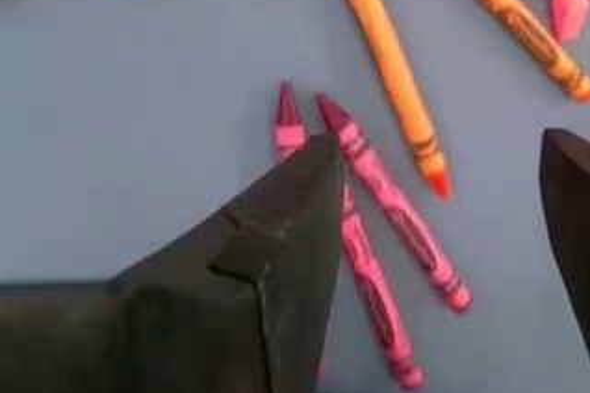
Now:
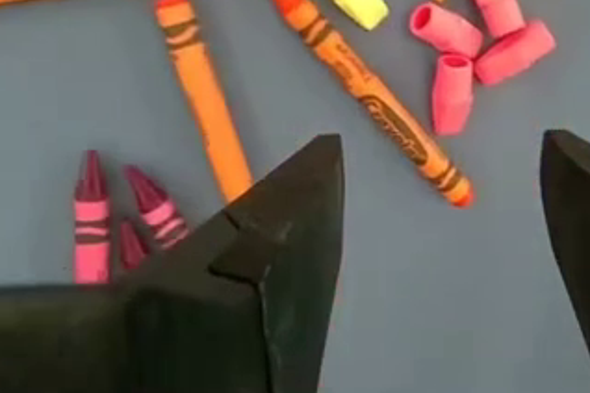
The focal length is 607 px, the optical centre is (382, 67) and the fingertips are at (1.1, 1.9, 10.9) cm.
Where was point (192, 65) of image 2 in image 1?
out of view
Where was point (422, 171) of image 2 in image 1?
[551, 73]
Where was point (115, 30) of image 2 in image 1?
out of view
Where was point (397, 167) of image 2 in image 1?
[531, 71]
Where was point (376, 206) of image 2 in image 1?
[516, 109]
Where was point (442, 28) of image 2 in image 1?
out of view
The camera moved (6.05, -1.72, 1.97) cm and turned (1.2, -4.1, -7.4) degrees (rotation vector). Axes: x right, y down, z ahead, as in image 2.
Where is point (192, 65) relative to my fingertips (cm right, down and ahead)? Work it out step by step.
In image 1: out of view, so can't triangulate
Depth by eye ≈ 15.7 cm
Right of the camera = (x - centre x) * depth / focal length = (192 - 382) * 15.7 / 607 = -4.9 cm
Down from the camera = (y - centre y) * depth / focal length = (65 - 67) * 15.7 / 607 = -0.1 cm
Offset = (right, down, depth) - fingertips = (-4.9, -0.1, 15.7) - (1.1, 1.9, 10.9) = (-6.0, -2.0, 4.8) cm
Between the fingers? no
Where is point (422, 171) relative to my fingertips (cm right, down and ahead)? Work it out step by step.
In image 1: (551, 73)
Lens distortion: small
Corrected for the turn = (551, 73) rotated by (-1.2, 4.1, 7.4) degrees = (596, 111)
Disparity in x = 596 - 422 = 174 px
Pixels from centre = 596 - 382 = 214 px
Depth = (focal length * move right - pixels from centre * move ahead) / disparity = (607 * 6.05 - 214 * 1.97) / 174 = (3672.35 - 421.58) / 174 = 3250.77 / 174 = 18.7 cm
Right of the camera = (x - centre x) * depth / focal length = (422 - 382) * 18.7 / 607 = 1.2 cm
Down from the camera = (y - centre y) * depth / focal length = (171 - 67) * 18.7 / 607 = 3.2 cm
Offset = (right, down, depth) - fingertips = (1.2, 3.2, 18.7) - (1.1, 1.9, 10.9) = (0.1, 1.3, 7.8) cm
Between the fingers? no
